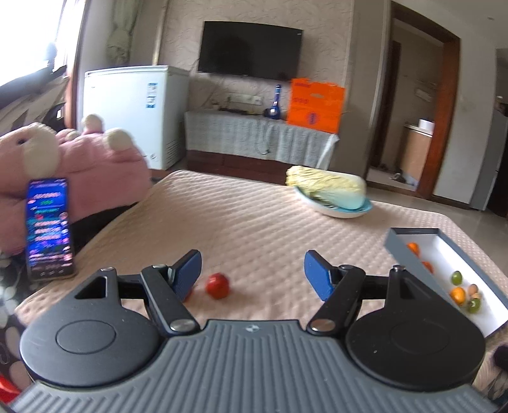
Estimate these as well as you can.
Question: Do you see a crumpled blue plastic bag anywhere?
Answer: Nope.

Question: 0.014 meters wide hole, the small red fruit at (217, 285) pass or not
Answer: Nope.

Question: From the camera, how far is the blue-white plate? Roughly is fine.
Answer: 0.51 meters, roughly.

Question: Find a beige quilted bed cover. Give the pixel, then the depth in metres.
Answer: (248, 222), 0.46 meters

